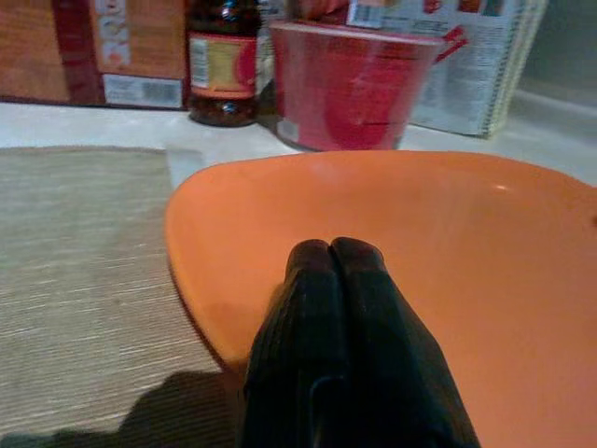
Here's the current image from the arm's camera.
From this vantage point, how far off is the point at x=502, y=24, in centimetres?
It's roughly 31.3 cm from the lens.

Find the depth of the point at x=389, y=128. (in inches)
I'd estimate 10.9 in.

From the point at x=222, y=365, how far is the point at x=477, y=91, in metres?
Just about 0.344 m.

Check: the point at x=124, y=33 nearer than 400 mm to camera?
Yes

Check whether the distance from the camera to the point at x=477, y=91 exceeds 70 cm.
No

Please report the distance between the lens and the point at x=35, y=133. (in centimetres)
Maybe 25.9 cm.

